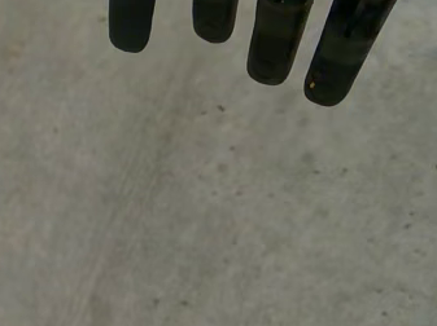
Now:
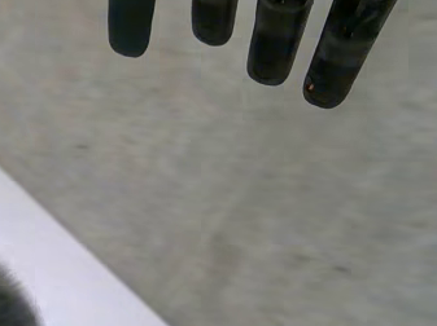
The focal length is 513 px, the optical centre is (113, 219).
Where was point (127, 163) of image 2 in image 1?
[7, 252]
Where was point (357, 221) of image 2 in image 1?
[186, 266]
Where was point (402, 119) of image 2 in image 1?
[198, 188]
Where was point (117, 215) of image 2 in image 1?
[8, 296]
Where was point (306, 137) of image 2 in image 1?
[138, 210]
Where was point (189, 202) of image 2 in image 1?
[64, 275]
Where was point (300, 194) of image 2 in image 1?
[143, 253]
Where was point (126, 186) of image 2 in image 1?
[10, 271]
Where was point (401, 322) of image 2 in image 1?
out of view
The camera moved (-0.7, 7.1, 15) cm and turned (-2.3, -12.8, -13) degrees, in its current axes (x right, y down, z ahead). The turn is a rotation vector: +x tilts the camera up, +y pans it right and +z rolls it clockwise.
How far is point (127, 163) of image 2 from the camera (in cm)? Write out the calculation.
Same point in image 1: (7, 252)
Lens distortion: small
With the camera's turn undone = (7, 252) rotated by (2.3, 12.8, 13) degrees = (120, 220)
Disparity in y = 220 − 163 = 57 px
Pixels from centre = 220 − 219 = 1 px
Depth = (focal length × move down − pixels from centre × move ahead) ÷ disparity = (513 × 7.1 − 1 × 15) ÷ 57 = (3642.3 − 15) ÷ 57 = 3627.3 ÷ 57 = 63.6 cm
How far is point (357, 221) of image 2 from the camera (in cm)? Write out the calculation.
Same point in image 1: (186, 266)
Lens distortion: small
With the camera's turn undone = (186, 266) rotated by (2.3, 12.8, 13) degrees = (296, 277)
Disparity in x = 296 − 357 = -61 px
Pixels from centre = 296 − 113 = 183 px
Depth = (focal length × move right − pixels from centre × move ahead) ÷ disparity = (513 × (-0.7) − 183 × 15) ÷ (-61) = (-359.1 − 2745) ÷ (-61) = -3104.1 ÷ (-61) = 50.9 cm
